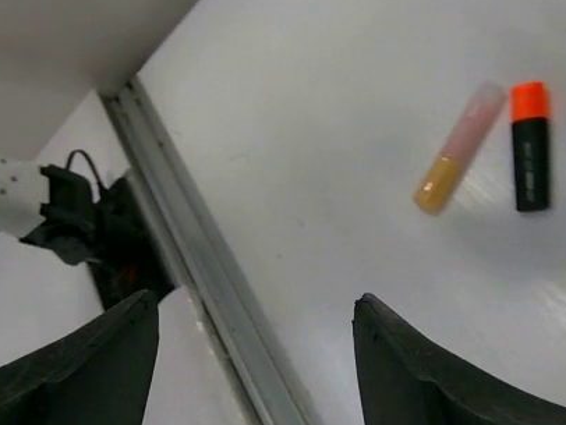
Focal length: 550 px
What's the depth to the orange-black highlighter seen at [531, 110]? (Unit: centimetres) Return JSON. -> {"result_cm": 42.7}
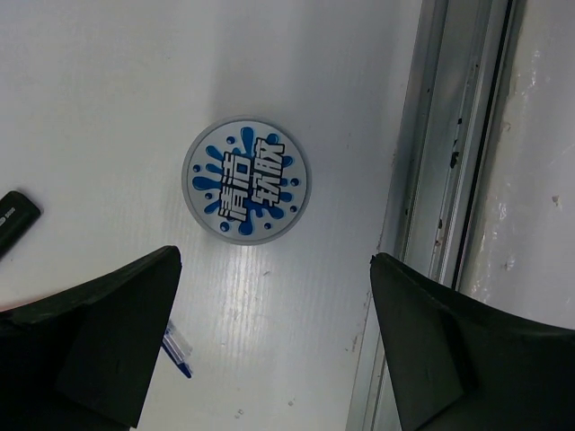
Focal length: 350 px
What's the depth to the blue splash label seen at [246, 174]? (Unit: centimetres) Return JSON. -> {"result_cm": 16.9}
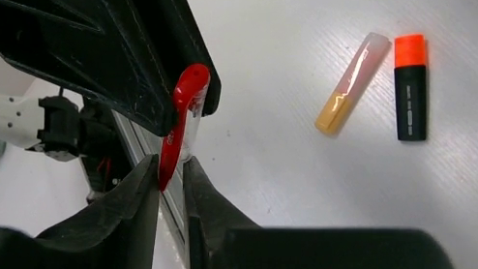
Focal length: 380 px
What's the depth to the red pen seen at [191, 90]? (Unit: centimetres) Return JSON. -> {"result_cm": 11.1}
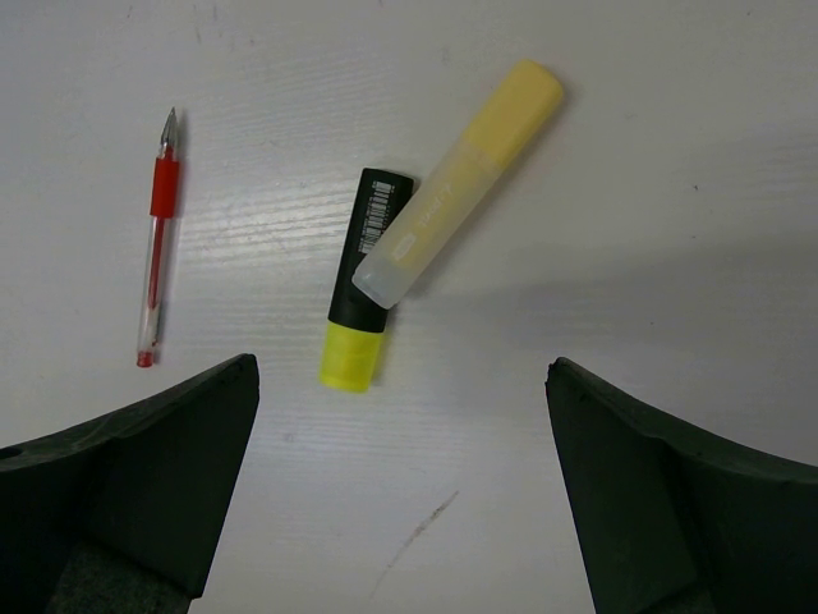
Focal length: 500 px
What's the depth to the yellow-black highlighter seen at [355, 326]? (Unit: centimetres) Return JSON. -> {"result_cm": 23.4}
